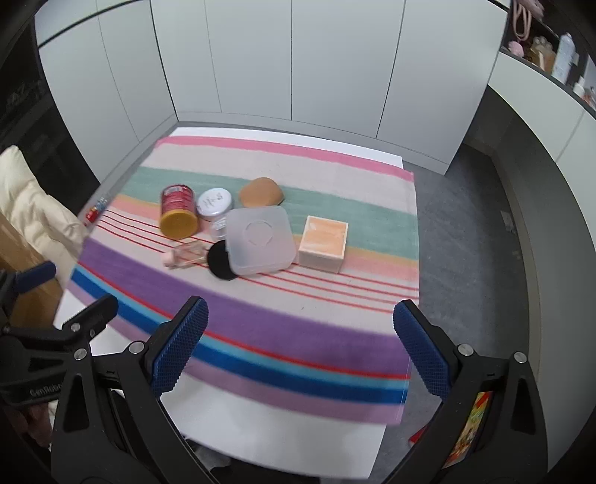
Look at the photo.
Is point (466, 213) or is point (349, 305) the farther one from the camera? point (466, 213)
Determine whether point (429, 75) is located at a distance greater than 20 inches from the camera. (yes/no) yes
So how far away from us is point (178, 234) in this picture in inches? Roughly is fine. 12
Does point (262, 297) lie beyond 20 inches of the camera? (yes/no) no
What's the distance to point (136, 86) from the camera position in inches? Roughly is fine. 35
